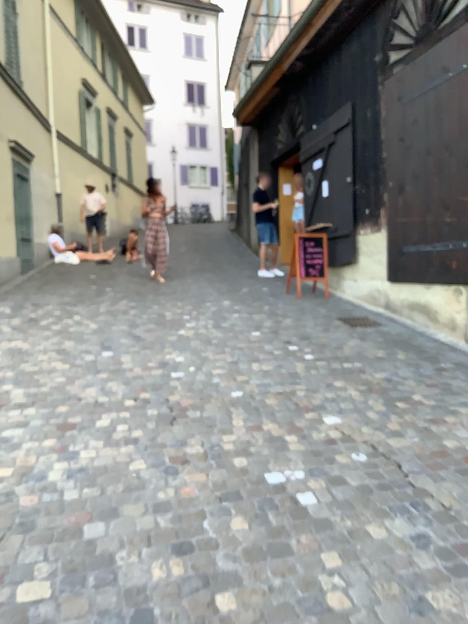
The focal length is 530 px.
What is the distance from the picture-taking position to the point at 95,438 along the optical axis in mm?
2963

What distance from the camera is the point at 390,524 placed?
220 cm

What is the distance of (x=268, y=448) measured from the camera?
2.88 m

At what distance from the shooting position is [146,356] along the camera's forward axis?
458 cm

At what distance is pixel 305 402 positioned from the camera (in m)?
3.55

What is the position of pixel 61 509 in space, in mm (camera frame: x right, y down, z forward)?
(-742, 881, 2277)

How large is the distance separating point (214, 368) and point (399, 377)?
1445mm

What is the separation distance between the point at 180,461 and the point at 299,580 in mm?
1003

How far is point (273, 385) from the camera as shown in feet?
12.7

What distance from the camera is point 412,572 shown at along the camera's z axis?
6.31ft

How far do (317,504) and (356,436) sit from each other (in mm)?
773

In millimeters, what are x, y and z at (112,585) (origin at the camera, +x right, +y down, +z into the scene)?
(-422, 976, 1841)

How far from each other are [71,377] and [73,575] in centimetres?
225

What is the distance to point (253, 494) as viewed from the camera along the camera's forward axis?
2416 millimetres

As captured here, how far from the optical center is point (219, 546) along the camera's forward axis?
2.05 meters

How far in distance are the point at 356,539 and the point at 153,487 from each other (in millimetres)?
936

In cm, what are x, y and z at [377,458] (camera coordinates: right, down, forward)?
(76, 80, 275)

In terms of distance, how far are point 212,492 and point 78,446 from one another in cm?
87
